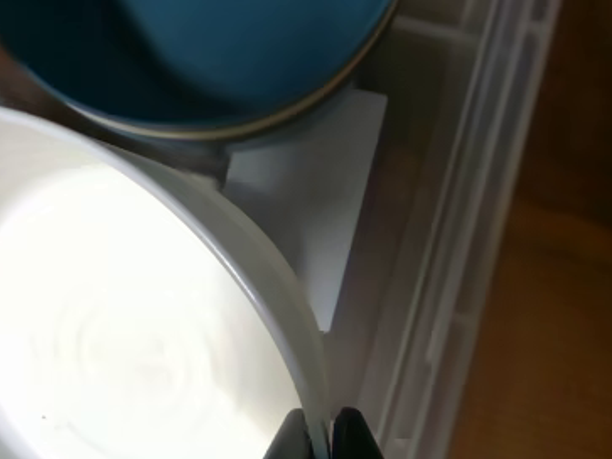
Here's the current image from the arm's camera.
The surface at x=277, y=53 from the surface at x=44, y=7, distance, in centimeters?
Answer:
9.9 centimeters
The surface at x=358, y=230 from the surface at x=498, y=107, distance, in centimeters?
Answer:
9.5 centimeters
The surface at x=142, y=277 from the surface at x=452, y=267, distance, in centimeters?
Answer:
18.2 centimeters
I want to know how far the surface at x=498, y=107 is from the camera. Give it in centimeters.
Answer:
27.9 centimeters
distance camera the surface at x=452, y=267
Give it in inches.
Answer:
10.6 inches
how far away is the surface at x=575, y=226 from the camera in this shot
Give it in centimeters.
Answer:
26.6 centimeters
